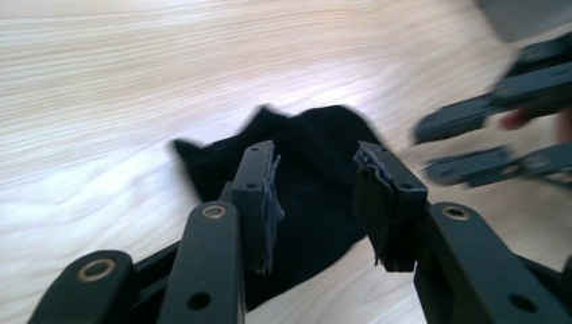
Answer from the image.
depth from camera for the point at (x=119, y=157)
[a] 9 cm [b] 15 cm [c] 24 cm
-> b
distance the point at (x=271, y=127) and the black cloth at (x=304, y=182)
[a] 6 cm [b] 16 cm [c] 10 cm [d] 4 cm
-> d
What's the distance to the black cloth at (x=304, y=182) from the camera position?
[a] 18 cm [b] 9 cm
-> a
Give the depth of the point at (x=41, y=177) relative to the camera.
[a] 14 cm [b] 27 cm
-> a
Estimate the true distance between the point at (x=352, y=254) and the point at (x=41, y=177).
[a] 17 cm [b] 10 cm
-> a
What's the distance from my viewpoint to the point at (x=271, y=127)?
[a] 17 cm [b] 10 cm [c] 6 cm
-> a
